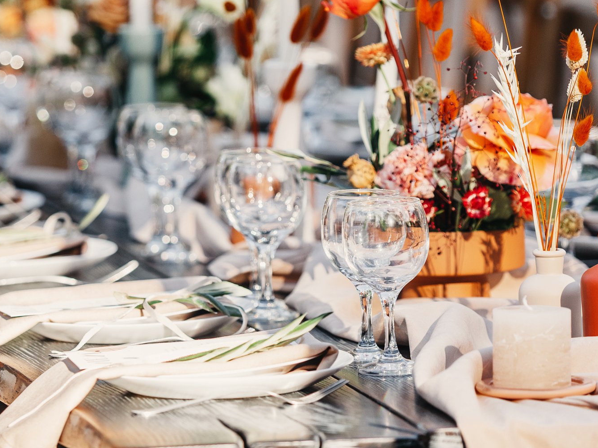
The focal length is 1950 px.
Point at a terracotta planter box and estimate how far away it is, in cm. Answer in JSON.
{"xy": [466, 263], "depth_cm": 208.9}
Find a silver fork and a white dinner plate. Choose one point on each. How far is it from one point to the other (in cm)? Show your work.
Silver fork: at (207, 399), depth ≈ 179.8 cm
White dinner plate: at (234, 382), depth ≈ 179.6 cm
Difference in the image plane ≈ 2.9 cm
Depth difference = 179.8 - 179.6 = 0.2 cm
Total distance = √(difference in the image plane² + depth difference²) = √(2.9² + 0.2²) = 2.9 cm
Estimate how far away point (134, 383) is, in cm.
180.0
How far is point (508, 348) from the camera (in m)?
1.782
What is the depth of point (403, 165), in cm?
204.9
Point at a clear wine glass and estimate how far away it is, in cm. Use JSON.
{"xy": [386, 263], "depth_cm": 186.4}
